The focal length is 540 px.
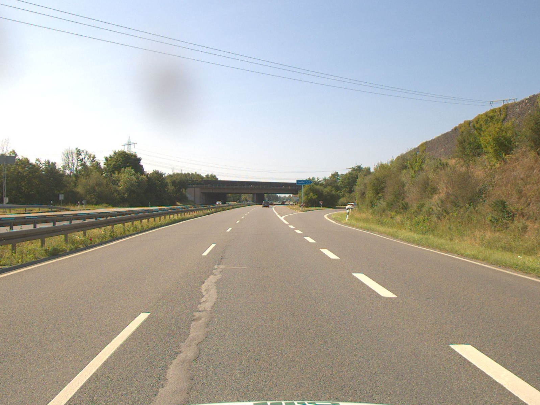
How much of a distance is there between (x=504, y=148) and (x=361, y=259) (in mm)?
17485

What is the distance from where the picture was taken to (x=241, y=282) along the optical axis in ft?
33.9

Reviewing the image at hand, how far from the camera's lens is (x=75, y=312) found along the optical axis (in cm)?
735

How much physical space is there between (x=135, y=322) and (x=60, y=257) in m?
8.93

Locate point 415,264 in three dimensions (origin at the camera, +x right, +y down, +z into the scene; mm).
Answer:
(3804, 1543, 14266)

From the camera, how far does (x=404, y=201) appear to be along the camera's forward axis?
137ft

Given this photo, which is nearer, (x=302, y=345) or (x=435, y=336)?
(x=302, y=345)

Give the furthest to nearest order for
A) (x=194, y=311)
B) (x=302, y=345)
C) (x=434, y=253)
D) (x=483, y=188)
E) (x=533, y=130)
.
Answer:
(x=483, y=188) > (x=533, y=130) > (x=434, y=253) > (x=194, y=311) > (x=302, y=345)

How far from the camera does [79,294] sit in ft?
28.7

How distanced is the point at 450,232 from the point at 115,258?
17.7 m

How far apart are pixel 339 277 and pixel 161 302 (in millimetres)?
4487

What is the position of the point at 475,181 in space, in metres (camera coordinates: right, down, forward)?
(10.26, -0.99, 27.28)

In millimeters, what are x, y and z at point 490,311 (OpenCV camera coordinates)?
(3279, 1543, 8140)

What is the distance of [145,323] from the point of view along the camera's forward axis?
264 inches

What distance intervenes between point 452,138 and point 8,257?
3717 cm

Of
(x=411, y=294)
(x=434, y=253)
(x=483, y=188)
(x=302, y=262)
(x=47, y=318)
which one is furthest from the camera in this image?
(x=483, y=188)

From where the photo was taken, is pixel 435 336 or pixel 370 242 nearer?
pixel 435 336

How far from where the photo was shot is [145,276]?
36.2ft

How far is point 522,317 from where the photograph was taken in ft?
25.1

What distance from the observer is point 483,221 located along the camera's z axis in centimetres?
2506

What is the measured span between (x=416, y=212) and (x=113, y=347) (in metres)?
32.1

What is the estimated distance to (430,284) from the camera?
419 inches

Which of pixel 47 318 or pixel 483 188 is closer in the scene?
pixel 47 318
